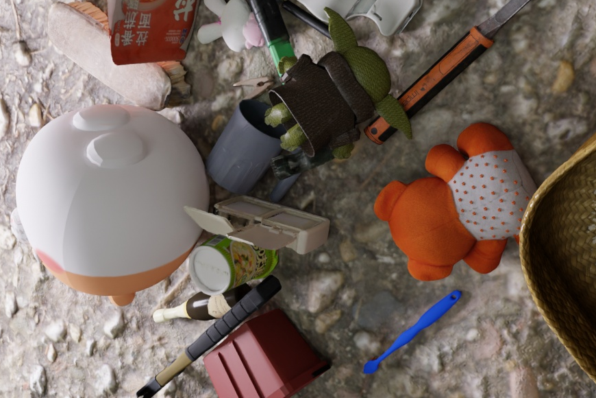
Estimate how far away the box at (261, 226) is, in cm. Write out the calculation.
Opposite edges: (186, 206), (325, 242)
Physical span ≈ 18.5 cm
Span in the image = sqrt((325 - 186)^2 + (242 - 206)^2) = 144 px
Focal length ≈ 630 px
Depth = focal length * physical span / span in the image = 630 * 18.5 / 144 = 80.9 cm
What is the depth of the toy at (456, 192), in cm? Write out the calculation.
Opposite edges: (395, 244), (526, 166)
Physical span ≈ 17.5 cm
Span in the image = sqrt((526 - 395)^2 + (244 - 166)^2) = 152 px
Depth = focal length * physical span / span in the image = 630 * 17.5 / 152 = 72.5 cm
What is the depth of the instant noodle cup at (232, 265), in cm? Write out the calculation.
Opposite edges: (192, 282), (276, 250)
Physical span ≈ 12.7 cm
Span in the image = sqrt((276 - 192)^2 + (282 - 250)^2) = 90 px
Depth = focal length * physical span / span in the image = 630 * 12.7 / 90 = 88.9 cm
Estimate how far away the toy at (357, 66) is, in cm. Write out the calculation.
Opposite edges: (334, 10), (335, 158)
Physical span ≈ 17.2 cm
Span in the image = sqrt((335 - 334)^2 + (158 - 10)^2) = 148 px
Depth = focal length * physical span / span in the image = 630 * 17.2 / 148 = 73.2 cm
